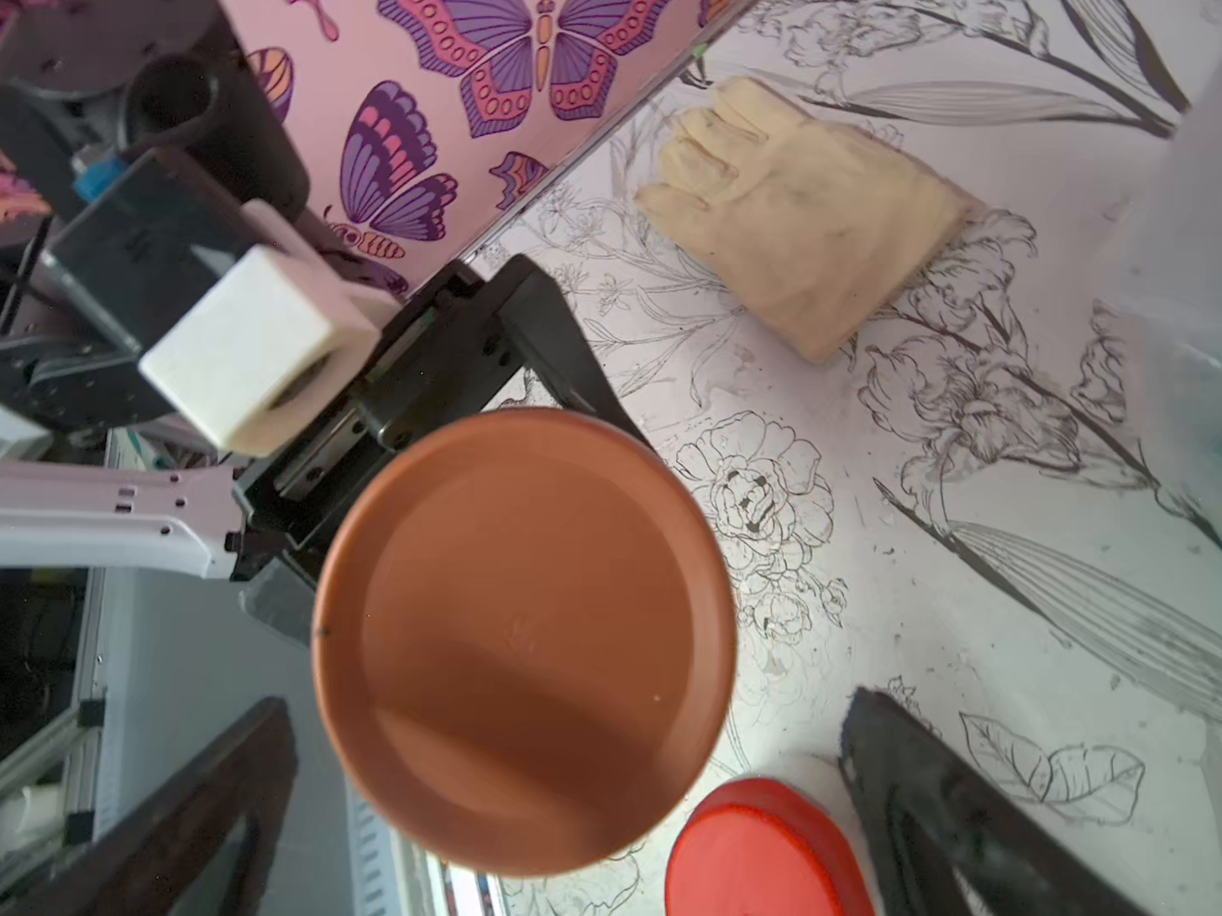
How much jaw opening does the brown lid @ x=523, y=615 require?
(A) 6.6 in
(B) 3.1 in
B
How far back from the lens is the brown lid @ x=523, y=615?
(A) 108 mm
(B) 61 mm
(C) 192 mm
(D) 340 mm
A
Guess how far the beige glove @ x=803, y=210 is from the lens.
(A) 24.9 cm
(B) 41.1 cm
B
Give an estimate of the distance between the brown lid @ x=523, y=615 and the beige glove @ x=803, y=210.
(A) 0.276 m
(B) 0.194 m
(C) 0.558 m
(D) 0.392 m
D
